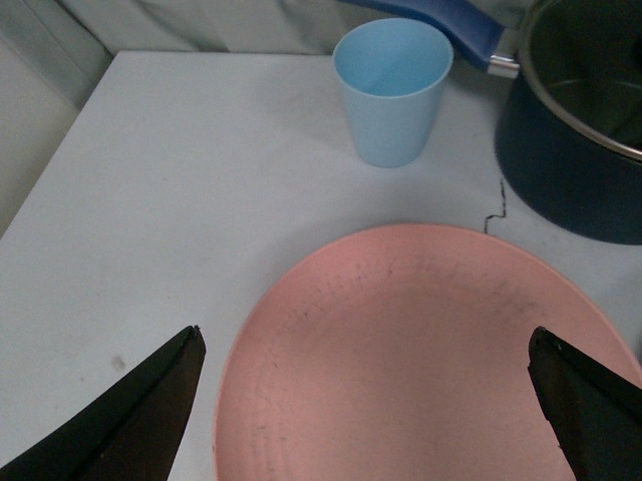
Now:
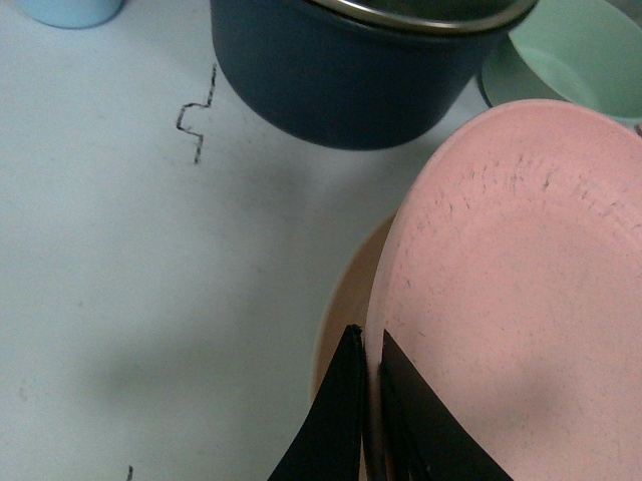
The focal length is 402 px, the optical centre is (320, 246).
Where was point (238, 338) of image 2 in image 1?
hidden
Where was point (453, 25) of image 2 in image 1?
out of view
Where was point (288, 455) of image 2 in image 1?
on the gripper
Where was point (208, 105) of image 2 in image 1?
[504, 215]
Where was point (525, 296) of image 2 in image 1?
out of view
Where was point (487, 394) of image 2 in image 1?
out of view
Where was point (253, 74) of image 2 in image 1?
[555, 195]
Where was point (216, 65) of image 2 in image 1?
[502, 179]
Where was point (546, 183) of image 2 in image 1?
out of view
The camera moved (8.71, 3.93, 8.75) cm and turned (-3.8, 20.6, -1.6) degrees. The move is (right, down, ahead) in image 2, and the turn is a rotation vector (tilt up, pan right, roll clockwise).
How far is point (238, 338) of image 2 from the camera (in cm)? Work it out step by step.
In image 1: hidden, so can't triangulate
Depth ≈ 17.3 cm
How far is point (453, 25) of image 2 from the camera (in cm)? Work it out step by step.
In image 1: out of view, so can't triangulate
Depth ≈ 15.4 cm
